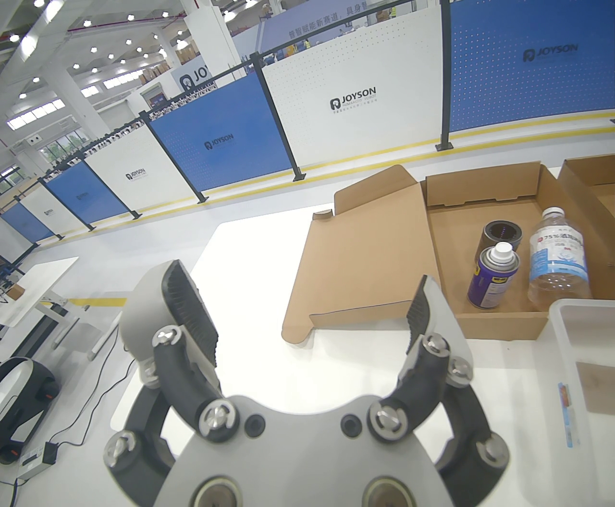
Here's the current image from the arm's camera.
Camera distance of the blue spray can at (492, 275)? Maybe 0.9 feet.
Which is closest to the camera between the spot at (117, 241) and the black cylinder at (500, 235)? The black cylinder at (500, 235), it seems.
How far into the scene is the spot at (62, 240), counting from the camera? Approximately 15.2 feet.
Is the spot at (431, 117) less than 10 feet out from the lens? yep
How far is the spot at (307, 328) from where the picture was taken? 1.3 feet from the camera.
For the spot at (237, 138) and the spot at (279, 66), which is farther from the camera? The spot at (237, 138), by depth.
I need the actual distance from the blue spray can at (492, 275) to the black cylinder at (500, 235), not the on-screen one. Around 0.4 feet.
